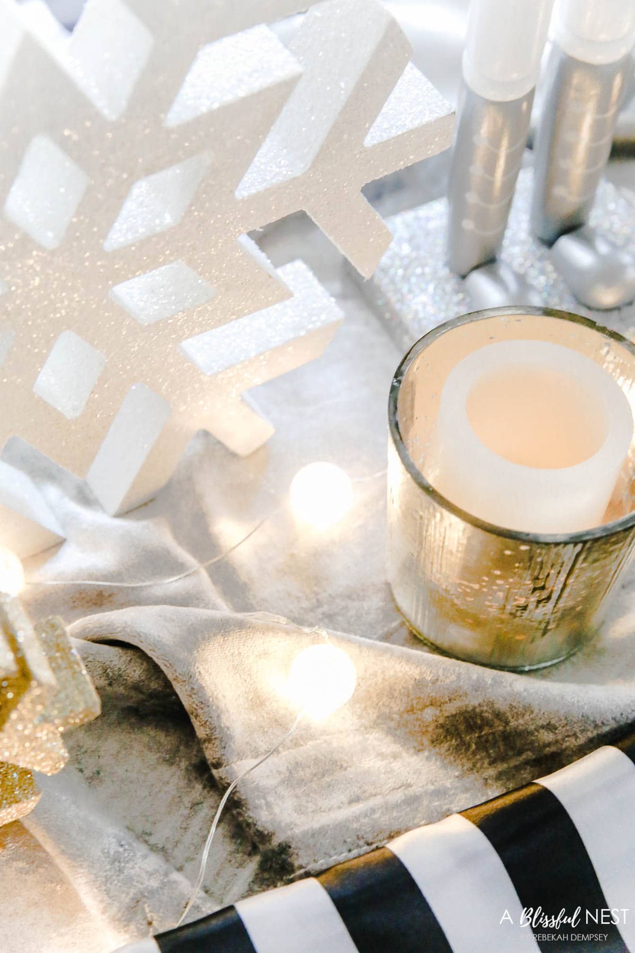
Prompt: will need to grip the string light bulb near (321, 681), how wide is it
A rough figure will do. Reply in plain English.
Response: Approximately 2 cm.

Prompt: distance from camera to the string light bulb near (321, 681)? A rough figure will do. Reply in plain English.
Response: 39 cm from the camera.

